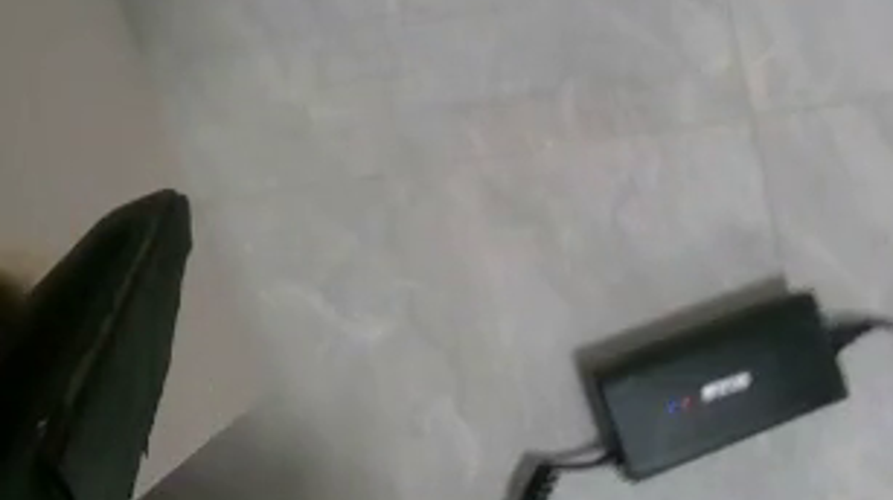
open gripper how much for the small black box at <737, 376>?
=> 9.7 cm
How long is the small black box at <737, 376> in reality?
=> 20.3 cm
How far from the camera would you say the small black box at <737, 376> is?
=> 76.4 cm
